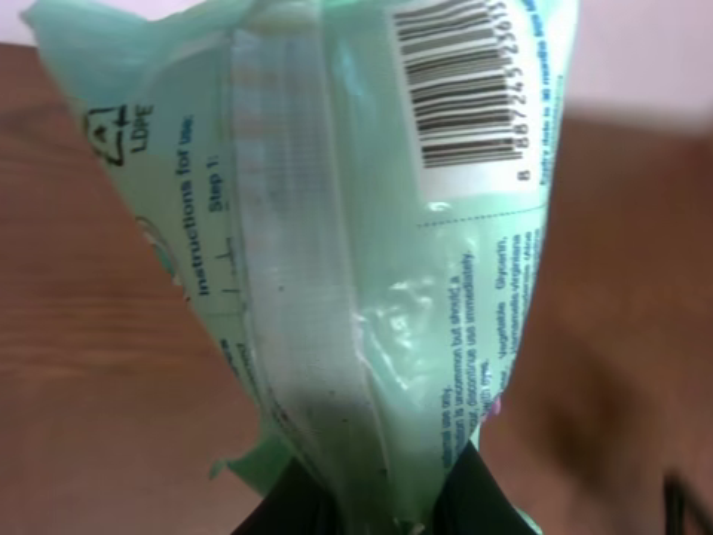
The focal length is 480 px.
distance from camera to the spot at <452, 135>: 6.3 cm
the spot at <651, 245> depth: 70.0 cm
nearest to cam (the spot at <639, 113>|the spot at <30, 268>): the spot at <30, 268>
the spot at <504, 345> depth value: 6.5 cm
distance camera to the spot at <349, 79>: 6.4 cm
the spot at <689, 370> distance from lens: 62.8 cm
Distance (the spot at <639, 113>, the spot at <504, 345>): 92.6 cm
